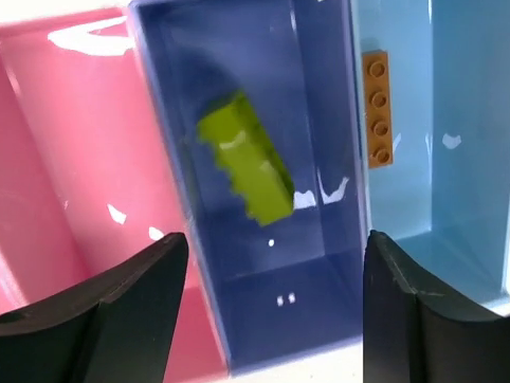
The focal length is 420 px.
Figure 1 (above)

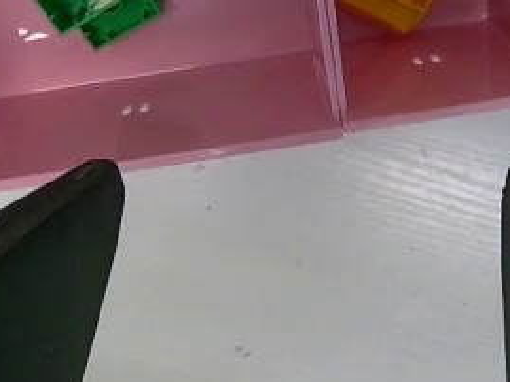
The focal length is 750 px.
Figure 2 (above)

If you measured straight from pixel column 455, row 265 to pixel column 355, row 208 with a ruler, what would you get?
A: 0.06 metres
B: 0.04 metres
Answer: A
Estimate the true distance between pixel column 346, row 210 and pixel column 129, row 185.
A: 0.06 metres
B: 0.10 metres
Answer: B
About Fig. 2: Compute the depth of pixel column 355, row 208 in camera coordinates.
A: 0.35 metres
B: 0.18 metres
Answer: A
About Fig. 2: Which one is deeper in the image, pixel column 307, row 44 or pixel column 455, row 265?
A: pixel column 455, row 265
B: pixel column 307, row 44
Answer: A
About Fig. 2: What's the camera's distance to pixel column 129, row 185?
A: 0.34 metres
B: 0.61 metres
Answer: A
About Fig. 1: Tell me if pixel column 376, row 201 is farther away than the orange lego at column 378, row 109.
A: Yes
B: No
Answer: A
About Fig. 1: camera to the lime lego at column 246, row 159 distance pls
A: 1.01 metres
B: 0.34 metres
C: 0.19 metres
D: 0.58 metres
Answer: C
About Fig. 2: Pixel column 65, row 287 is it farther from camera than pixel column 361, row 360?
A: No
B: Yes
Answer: A
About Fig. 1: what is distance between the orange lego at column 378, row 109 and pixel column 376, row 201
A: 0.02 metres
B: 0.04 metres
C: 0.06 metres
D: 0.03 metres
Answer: C
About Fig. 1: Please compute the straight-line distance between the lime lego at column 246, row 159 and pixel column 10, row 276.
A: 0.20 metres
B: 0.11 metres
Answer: B
